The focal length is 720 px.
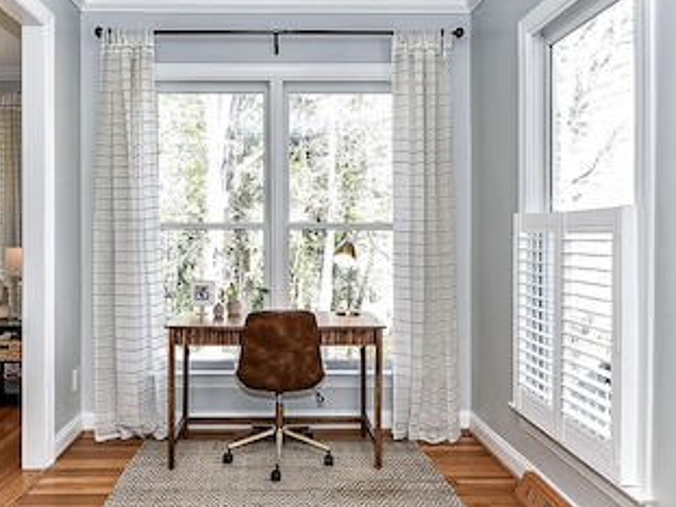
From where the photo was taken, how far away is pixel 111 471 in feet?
11.9

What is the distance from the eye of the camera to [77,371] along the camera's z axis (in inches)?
163

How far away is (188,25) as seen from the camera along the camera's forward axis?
4249 mm

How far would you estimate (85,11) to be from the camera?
164 inches

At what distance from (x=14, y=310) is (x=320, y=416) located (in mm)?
2918

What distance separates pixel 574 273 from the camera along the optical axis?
2.91 m

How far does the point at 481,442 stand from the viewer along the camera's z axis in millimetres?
4238

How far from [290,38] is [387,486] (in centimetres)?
263

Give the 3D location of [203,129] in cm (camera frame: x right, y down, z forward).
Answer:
(-85, -78, 443)

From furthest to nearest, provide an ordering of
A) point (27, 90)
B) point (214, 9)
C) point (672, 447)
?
point (214, 9), point (27, 90), point (672, 447)

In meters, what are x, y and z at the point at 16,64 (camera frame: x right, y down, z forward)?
(-2.70, -1.59, 5.76)

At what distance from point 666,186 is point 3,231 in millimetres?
5143

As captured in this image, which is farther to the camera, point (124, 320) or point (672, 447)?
point (124, 320)

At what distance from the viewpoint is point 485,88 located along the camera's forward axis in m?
4.15

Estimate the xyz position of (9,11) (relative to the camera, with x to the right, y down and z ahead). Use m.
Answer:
(-1.59, -1.17, 3.32)

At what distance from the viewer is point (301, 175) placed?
14.8ft

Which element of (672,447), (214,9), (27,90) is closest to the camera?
(672,447)

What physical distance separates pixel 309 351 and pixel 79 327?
4.84ft

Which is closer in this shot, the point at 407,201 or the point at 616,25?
the point at 616,25

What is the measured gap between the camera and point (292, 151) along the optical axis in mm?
4506

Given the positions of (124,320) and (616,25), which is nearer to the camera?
(616,25)

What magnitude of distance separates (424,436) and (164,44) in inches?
111

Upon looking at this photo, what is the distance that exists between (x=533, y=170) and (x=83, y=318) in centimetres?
265
